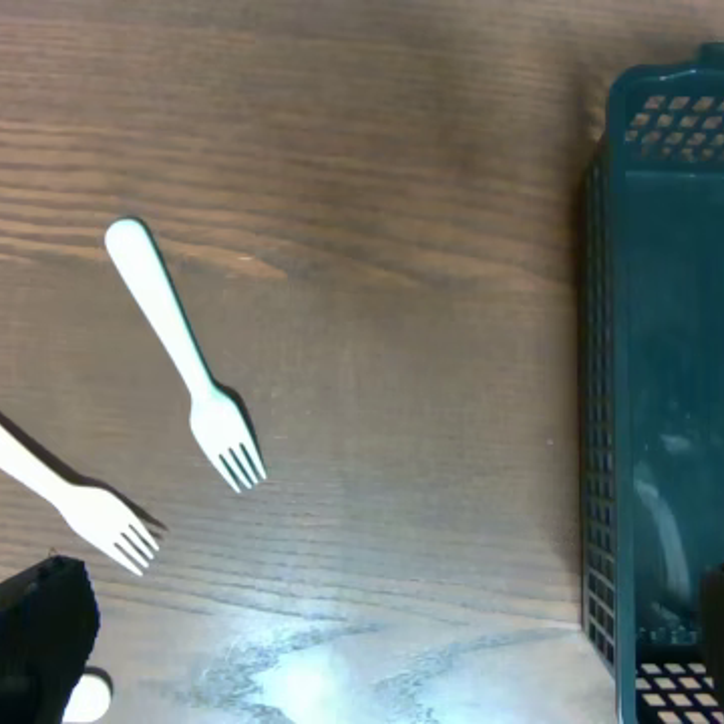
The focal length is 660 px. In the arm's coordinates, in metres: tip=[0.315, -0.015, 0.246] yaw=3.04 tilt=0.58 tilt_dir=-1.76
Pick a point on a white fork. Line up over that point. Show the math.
White fork: at (220, 429)
Going straight down, the gripper lands at: (360, 485)
Error right in the image ≈ -0.074 m
Error up in the image ≈ 0.030 m
Image right, in the arm's axes = (cos(yaw), sin(yaw)) = (cos(3.04), sin(3.04)) = (-0.995, 0.101)
Image up, in the arm's axes = (-sin(yaw), cos(yaw)) = (-0.101, -0.995)
Move = error right × image right + error up × image up = -0.074 × (-0.995, 0.101) + 0.030 × (-0.101, -0.995) = (0.071, -0.037) m
Target = tip + move = (0.315, -0.015) + (0.071, -0.037) = (0.386, -0.052) m
Length of the move = √(0.071² + (-0.037)²) = 0.080 m
Lined up to begin with (within 0.02 m)? 0.080 ≥ 0.02, so no
